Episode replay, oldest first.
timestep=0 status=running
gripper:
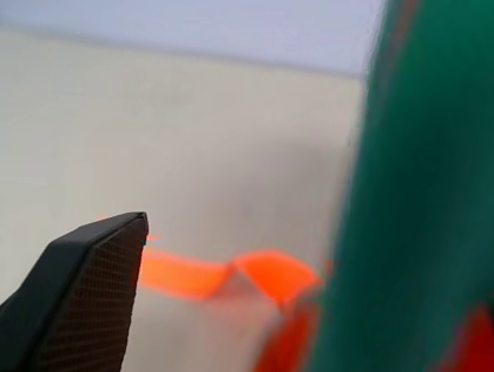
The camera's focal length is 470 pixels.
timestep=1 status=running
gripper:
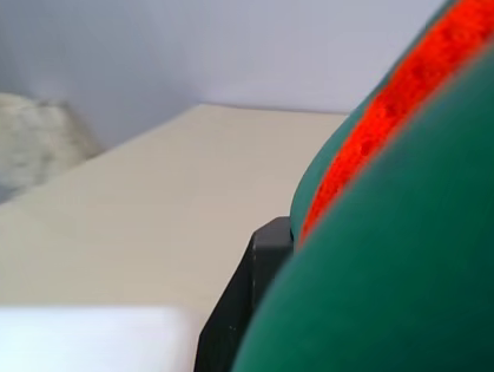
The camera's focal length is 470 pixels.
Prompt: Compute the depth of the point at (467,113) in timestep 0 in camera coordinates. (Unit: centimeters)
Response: roughly 6.4 cm

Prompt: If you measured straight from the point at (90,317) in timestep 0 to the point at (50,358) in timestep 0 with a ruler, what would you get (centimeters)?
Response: roughly 1.2 cm

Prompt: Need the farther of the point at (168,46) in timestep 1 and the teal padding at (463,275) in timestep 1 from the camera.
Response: the point at (168,46) in timestep 1

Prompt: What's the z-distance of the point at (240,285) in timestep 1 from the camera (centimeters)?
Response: roughly 7.7 cm

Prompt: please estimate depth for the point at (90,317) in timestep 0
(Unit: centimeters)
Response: roughly 7.2 cm

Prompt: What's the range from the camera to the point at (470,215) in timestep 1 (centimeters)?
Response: roughly 6.8 cm

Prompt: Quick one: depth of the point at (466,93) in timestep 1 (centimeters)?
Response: roughly 6.8 cm

